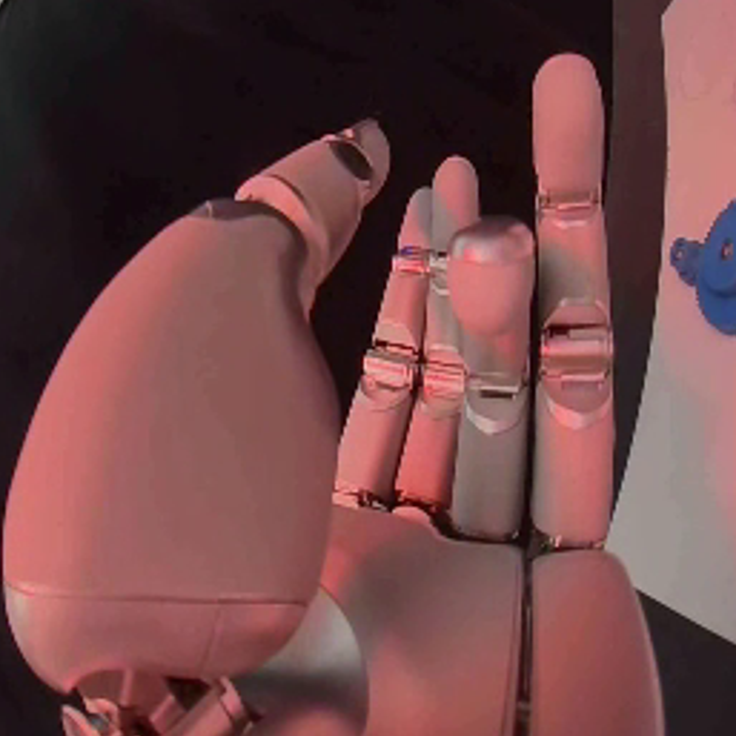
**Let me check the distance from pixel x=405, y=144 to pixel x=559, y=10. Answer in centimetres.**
45.8 centimetres

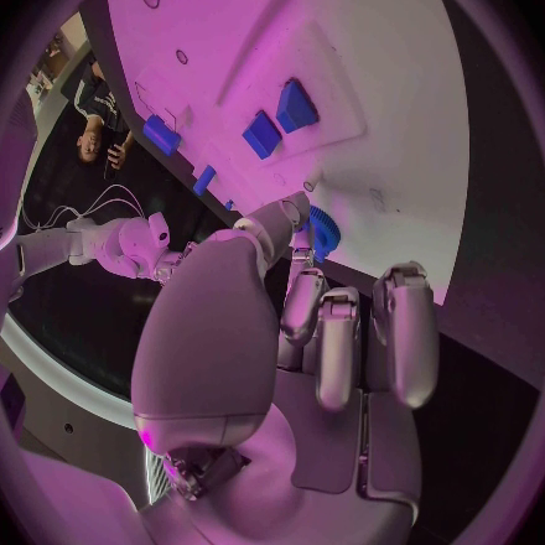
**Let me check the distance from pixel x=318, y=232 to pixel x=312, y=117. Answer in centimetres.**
10.6 centimetres

